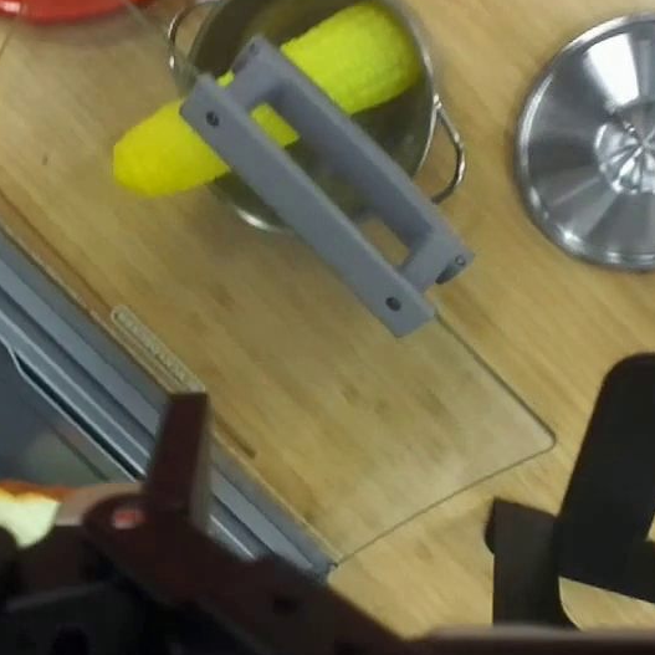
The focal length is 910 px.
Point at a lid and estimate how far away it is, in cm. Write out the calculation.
Location: (650, 129)
Edges: (650, 14), (650, 269)
Apparent size = 269 - 14 = 255 px
Actual size ≈ 11.8 cm
Distance = focal length · actual size / apparent size = 910 · 11.8 / 255 = 42.1 cm
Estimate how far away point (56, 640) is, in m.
0.112
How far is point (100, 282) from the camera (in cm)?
52.6
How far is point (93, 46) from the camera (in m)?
0.482
